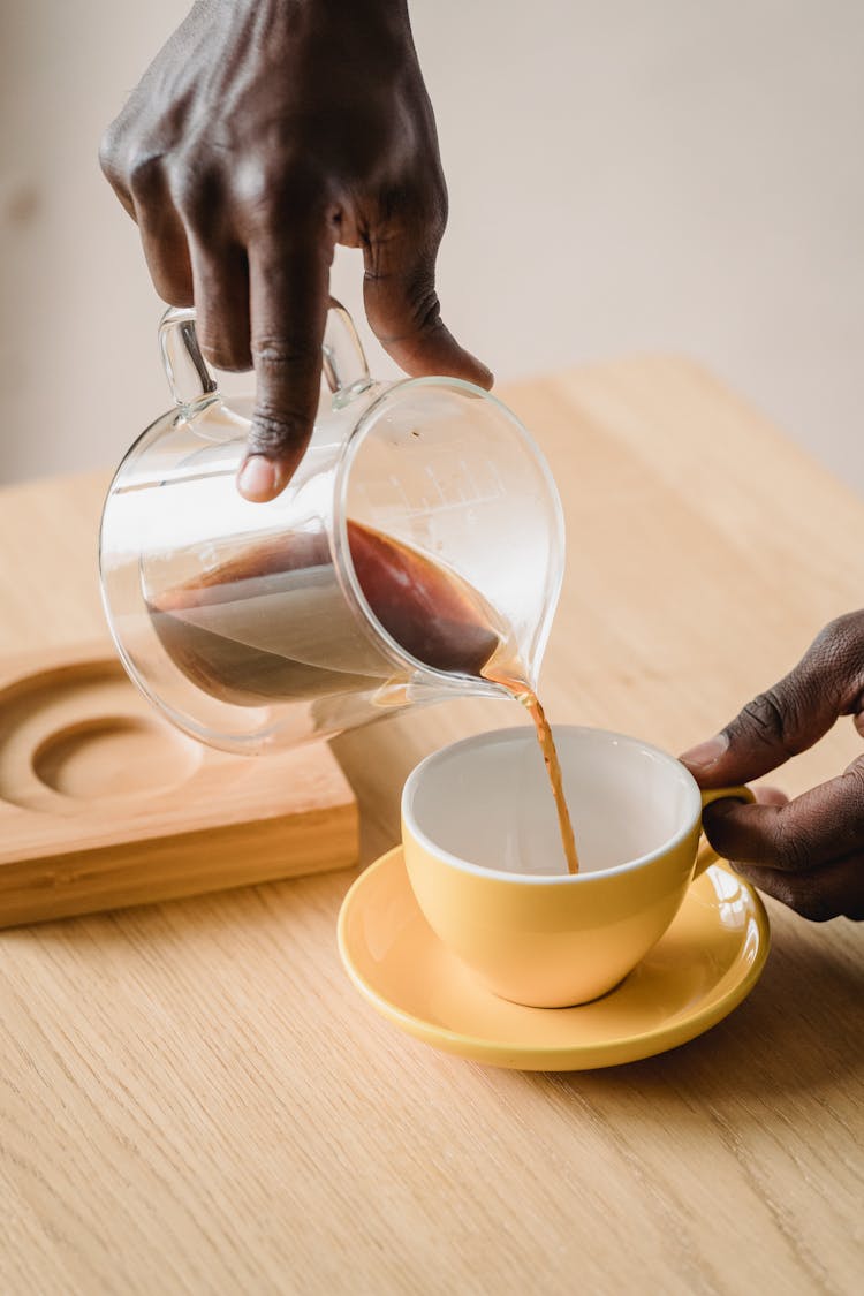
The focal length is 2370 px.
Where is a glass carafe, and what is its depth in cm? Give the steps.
Position in the image: (321, 551)
Edges: (104, 593), (559, 508)
Span in pixels = √((559 − 104)² + (593 − 508)²) = 463 px
Physical span ≈ 14.2 cm
Distance from the camera = focal length × physical span / span in pixels = 2370 × 14.2 / 463 = 72.7 cm
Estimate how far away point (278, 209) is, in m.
0.71
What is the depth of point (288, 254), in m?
0.71
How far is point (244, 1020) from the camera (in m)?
0.73
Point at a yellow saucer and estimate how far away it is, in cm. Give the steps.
Position in the image: (553, 1037)
Edges: (347, 971), (756, 983)
Span in pixels = √((756 − 347)² + (983 − 971)²) = 409 px
Physical span ≈ 12.6 cm
Distance from the camera = focal length × physical span / span in pixels = 2370 × 12.6 / 409 = 73.0 cm
